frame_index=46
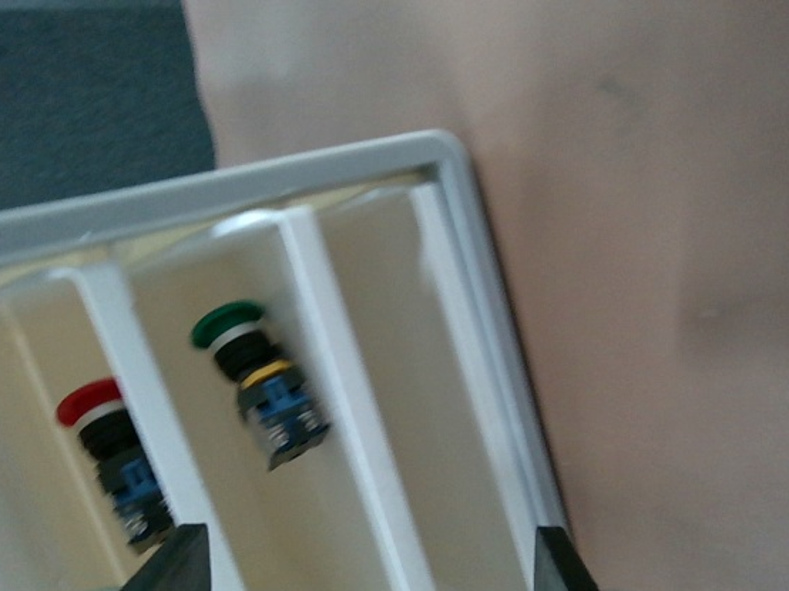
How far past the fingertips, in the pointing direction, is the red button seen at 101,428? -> Around 9.6 centimetres
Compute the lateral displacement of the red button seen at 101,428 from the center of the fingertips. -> Left by 13.4 centimetres
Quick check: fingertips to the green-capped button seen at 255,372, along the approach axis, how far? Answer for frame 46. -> Around 10.0 centimetres
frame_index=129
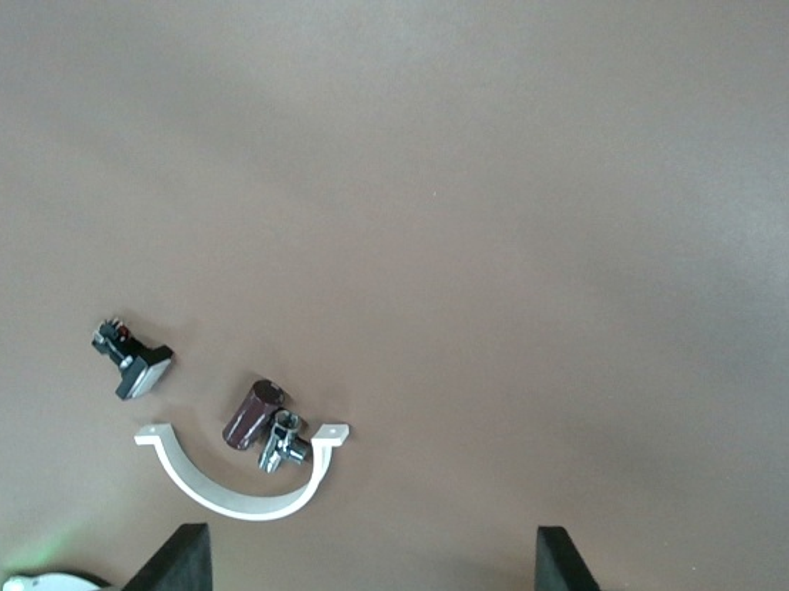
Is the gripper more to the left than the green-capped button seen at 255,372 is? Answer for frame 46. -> No
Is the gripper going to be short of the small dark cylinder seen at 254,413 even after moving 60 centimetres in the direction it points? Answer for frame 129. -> No
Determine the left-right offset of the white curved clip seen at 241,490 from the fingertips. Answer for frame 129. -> Left by 14.9 centimetres
